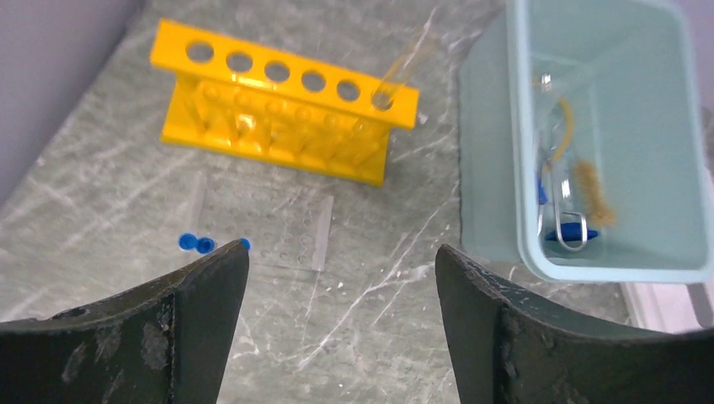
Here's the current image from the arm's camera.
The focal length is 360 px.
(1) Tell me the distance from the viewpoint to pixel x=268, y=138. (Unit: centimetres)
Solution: 37.0 centimetres
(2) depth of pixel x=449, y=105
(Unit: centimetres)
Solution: 45.8 centimetres
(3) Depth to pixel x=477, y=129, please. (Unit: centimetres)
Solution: 39.7 centimetres
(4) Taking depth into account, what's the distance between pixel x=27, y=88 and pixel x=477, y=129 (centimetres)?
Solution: 42.9 centimetres
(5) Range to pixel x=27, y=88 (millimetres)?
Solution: 315 millimetres
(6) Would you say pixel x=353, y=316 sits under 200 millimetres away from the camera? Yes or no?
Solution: no
